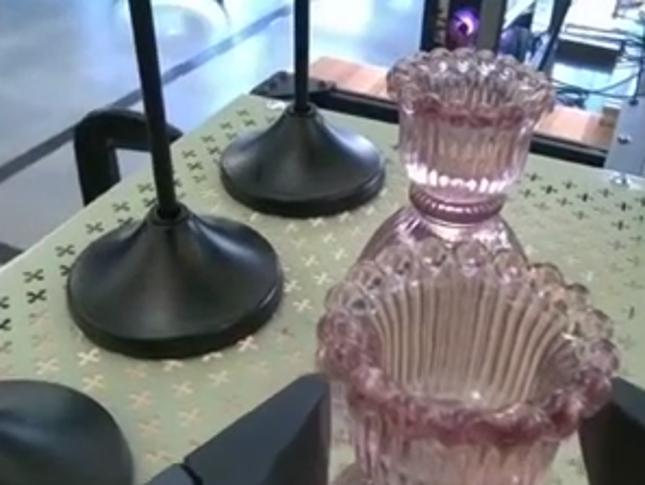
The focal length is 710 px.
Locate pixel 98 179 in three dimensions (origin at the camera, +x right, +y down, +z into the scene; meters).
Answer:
(-0.184, -0.051, 0.614)

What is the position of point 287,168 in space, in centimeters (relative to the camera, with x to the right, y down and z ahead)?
(-1.3, -3.0, 29.6)

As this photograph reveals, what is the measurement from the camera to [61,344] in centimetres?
22.1

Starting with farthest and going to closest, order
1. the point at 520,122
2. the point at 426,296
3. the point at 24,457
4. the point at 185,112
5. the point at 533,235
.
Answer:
the point at 185,112 → the point at 533,235 → the point at 24,457 → the point at 520,122 → the point at 426,296

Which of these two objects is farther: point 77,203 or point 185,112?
point 185,112

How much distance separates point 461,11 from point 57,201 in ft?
4.998

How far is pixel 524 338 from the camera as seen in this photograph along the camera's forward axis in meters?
0.106

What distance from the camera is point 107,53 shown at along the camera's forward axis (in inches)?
128.90

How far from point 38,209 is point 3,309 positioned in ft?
6.877

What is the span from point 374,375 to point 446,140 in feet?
0.225

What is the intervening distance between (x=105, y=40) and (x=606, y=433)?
3.590 meters

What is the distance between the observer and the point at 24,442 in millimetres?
174

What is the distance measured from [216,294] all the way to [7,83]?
305.8 centimetres

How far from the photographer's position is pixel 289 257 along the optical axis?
10.40 inches

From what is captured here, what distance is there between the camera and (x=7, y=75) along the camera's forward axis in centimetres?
305.2

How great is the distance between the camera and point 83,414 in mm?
186

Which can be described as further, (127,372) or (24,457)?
(127,372)

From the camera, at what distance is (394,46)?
327.6 cm

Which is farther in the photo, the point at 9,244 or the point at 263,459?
the point at 9,244

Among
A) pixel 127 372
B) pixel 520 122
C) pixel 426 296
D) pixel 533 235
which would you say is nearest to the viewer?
pixel 426 296

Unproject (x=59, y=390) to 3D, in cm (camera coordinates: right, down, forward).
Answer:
(-7.0, 4.0, 19.6)

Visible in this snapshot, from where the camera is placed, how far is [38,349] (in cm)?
22.0

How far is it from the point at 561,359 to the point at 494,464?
0.061 ft
